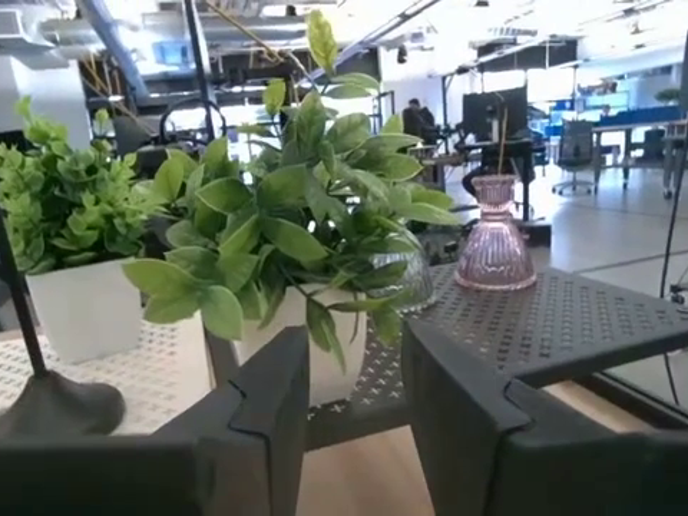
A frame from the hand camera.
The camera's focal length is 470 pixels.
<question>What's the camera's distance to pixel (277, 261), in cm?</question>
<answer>18.9 centimeters</answer>
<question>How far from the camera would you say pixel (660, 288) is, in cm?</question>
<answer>310.9 centimeters</answer>
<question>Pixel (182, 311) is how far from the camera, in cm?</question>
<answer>17.8 centimeters</answer>
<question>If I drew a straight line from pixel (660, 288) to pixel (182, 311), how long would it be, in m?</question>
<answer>3.609 meters</answer>
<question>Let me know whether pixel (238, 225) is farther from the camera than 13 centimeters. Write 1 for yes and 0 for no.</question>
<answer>1</answer>
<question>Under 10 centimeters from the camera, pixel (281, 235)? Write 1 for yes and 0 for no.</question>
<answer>0</answer>
